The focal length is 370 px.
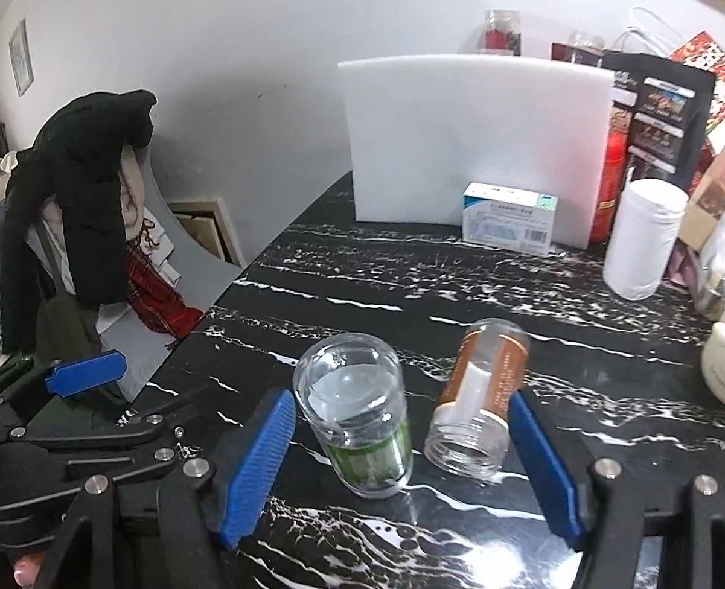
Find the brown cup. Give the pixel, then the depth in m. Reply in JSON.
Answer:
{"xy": [478, 396], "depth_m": 0.246}

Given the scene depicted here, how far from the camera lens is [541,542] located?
0.661 ft

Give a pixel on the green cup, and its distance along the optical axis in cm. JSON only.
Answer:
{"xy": [355, 418], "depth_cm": 17.8}

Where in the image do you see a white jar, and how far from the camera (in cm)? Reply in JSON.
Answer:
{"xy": [644, 238], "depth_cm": 31.7}

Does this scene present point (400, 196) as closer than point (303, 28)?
Yes

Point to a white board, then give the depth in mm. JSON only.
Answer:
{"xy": [475, 142], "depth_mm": 436}

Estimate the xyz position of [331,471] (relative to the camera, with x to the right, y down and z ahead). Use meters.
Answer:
(-0.028, 0.144, 0.281)

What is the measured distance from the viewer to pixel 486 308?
1.303 feet

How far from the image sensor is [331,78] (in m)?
0.673

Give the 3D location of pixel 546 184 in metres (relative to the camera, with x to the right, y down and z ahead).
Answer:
(0.236, -0.144, 0.426)

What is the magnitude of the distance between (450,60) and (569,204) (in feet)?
0.787

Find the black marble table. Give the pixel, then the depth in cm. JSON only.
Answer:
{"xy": [584, 310], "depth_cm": 36.8}

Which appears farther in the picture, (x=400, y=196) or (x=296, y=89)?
(x=296, y=89)

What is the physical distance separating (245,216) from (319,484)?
895mm

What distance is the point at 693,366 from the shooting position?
0.272 m

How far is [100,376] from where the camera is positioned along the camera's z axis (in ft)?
0.611

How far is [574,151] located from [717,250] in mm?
218

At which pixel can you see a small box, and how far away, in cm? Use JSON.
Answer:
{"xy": [509, 218], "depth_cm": 44.4}

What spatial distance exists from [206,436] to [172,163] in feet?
3.246

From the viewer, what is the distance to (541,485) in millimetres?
84

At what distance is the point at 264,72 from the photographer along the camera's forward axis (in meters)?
0.717

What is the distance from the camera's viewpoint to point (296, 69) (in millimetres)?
687

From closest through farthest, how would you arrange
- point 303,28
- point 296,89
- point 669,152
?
point 669,152, point 303,28, point 296,89
